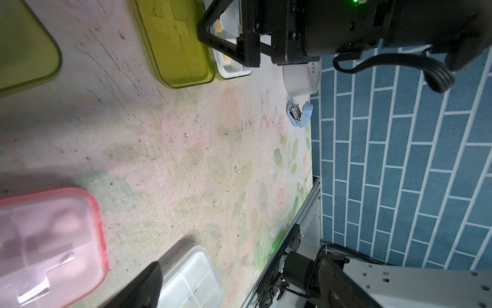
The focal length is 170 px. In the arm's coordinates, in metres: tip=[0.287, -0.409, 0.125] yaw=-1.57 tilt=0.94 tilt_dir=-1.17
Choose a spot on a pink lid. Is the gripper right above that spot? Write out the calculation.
Pink lid: at (53, 252)
Going straight down, the gripper lands at: (149, 211)
Error right in the picture ≈ -0.063 m
Error up in the picture ≈ 0.001 m
Picture right, in the arm's axes = (cos(yaw), sin(yaw)) = (cos(-1.57), sin(-1.57)) = (0.001, -1.000)
Picture up, in the arm's axes = (-sin(yaw), cos(yaw)) = (1.000, 0.001)
Move = error right × picture right + error up × picture up = -0.063 × (0.001, -1.000) + 0.001 × (1.000, 0.001) = (0.001, 0.063) m
New position = tip + move = (0.287, -0.409) + (0.001, 0.063) = (0.288, -0.346) m
Length of the move = √(0.001² + 0.063²) = 0.063 m
Lined up (within 0.02 m)? 0.063 ≥ 0.02, so no
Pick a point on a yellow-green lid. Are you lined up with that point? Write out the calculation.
Yellow-green lid: at (182, 62)
Going straight down, the gripper lands at: (149, 211)
Error right in the picture ≈ 0.040 m
Error up in the picture ≈ 0.132 m
Picture right, in the arm's axes = (cos(yaw), sin(yaw)) = (cos(-1.57), sin(-1.57)) = (0.001, -1.000)
Picture up, in the arm's axes = (-sin(yaw), cos(yaw)) = (1.000, 0.001)
Move = error right × picture right + error up × picture up = 0.040 × (0.001, -1.000) + 0.132 × (1.000, 0.001) = (0.132, -0.040) m
New position = tip + move = (0.287, -0.409) + (0.132, -0.040) = (0.419, -0.449) m
Length of the move = √(0.132² + (-0.040)²) = 0.138 m
Lined up (within 0.02 m)? 0.138 ≥ 0.02, so no
